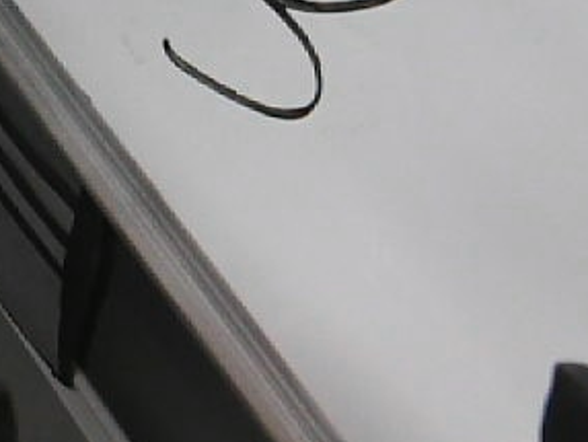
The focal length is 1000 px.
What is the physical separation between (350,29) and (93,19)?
98 mm

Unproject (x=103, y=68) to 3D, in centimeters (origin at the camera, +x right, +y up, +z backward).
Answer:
(-6.5, 5.2, -34.4)

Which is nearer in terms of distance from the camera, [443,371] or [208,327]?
[443,371]

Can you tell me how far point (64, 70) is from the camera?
35.1cm

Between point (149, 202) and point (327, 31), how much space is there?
0.085m

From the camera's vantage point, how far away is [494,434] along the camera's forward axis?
29.0 cm

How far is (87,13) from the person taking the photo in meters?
0.345

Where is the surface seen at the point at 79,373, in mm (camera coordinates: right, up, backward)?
(-147, -103, -694)

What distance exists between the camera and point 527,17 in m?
0.272

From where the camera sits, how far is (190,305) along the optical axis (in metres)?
0.331

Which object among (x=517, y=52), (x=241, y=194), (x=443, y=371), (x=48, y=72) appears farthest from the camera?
(x=48, y=72)

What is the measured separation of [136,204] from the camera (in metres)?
0.338

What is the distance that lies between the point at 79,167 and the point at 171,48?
0.053 metres

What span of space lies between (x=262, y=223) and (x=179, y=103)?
0.049 m

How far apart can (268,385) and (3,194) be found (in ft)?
0.979

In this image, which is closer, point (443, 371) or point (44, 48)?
point (443, 371)

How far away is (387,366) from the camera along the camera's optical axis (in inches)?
11.98

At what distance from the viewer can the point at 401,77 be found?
293 mm

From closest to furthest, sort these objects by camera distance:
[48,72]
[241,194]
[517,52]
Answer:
1. [517,52]
2. [241,194]
3. [48,72]

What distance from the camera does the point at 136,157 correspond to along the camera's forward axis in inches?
13.38

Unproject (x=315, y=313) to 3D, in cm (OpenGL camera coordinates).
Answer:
(0.7, -2.9, -31.5)

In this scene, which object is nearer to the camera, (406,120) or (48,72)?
(406,120)

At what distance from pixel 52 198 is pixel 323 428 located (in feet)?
0.801
